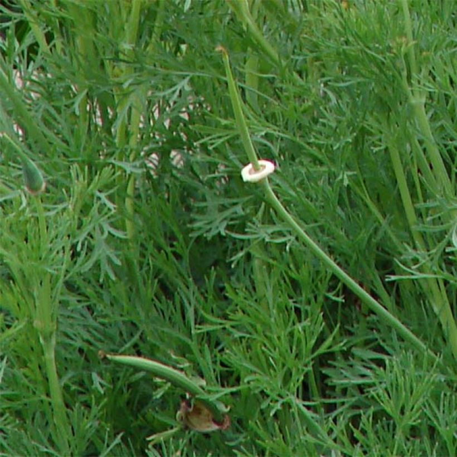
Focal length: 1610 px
Depth of the green stem @ (304, 234) from the viewer? In centimeters, please. Don't use digits.
Seventy centimetres

Tell me the distance between the camera and the point at (181, 214). In centimeters, please. Don't use digits.
Eighty-two centimetres

Q: distance between the point at (13, 173) and the green stem @ (304, 234)? In centimeters, please. Don't use digits.
Seventeen centimetres

Looking at this photo, what's the depth of the point at (453, 345)? In centimeters, please. Don't use digits.
Seventy-four centimetres

